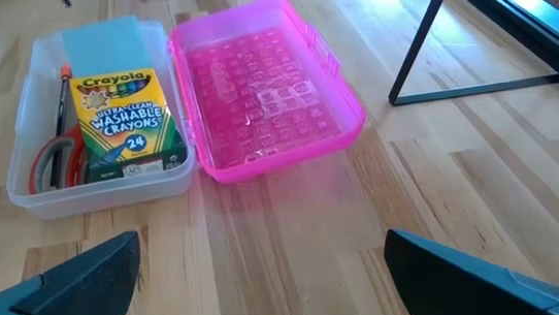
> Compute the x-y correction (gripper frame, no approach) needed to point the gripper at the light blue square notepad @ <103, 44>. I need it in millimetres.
Shift 131 millimetres left and 71 millimetres up.
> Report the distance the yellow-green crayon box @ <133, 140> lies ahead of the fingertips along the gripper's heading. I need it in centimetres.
Around 15.2 centimetres forward.
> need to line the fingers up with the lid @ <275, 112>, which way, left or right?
That's right.
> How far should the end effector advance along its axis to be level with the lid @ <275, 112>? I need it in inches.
The lid @ <275, 112>: 9.2 inches.
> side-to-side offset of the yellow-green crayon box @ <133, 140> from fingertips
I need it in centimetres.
8.7 centimetres left, approximately.
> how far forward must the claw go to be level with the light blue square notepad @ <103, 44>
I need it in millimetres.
About 236 millimetres.
